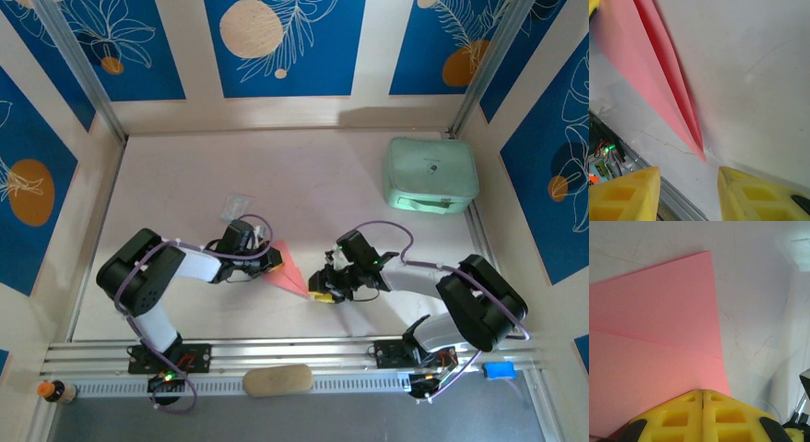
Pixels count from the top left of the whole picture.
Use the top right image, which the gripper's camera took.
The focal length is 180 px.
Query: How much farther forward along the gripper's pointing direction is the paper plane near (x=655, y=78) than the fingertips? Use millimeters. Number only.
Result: 45
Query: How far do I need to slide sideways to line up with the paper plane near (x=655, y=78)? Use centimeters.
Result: 2 to the left
